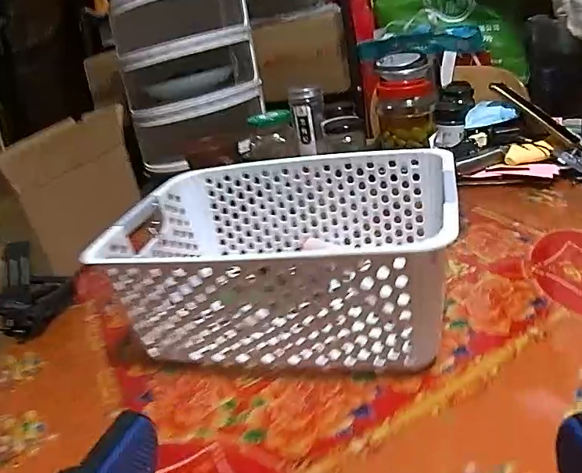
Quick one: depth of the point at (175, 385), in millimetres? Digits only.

365

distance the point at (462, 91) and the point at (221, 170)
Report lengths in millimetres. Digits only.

476

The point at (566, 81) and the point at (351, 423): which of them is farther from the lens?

point at (566, 81)

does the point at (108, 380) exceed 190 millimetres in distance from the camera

yes

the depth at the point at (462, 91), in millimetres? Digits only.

748

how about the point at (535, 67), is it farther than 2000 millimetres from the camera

no

